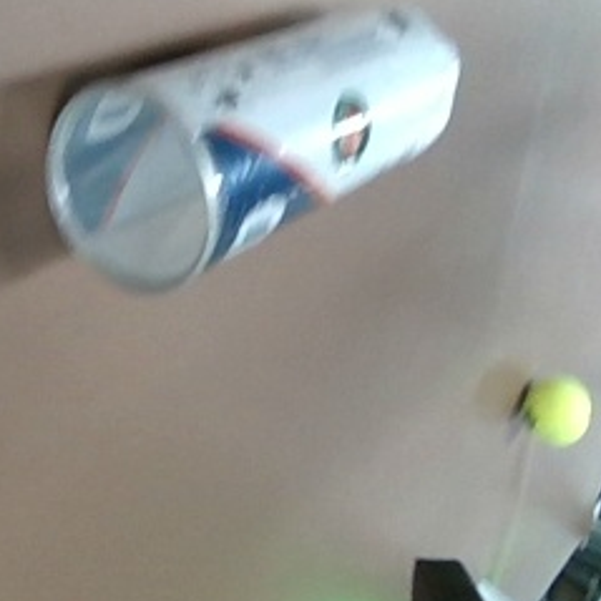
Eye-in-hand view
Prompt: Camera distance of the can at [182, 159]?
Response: 33.2 centimetres

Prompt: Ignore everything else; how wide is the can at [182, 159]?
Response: 7.0 centimetres

